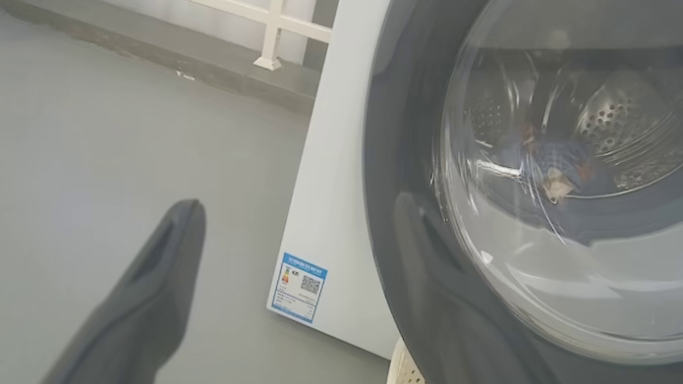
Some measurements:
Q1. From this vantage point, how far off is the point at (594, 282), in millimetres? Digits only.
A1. 588

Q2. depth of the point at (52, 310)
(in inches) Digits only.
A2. 25.6

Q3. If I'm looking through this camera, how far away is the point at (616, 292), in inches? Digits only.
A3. 22.9

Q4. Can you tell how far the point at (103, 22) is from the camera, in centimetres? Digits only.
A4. 137.2

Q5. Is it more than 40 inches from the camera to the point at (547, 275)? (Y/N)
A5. N

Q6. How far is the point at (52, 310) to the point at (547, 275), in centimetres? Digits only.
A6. 64.1

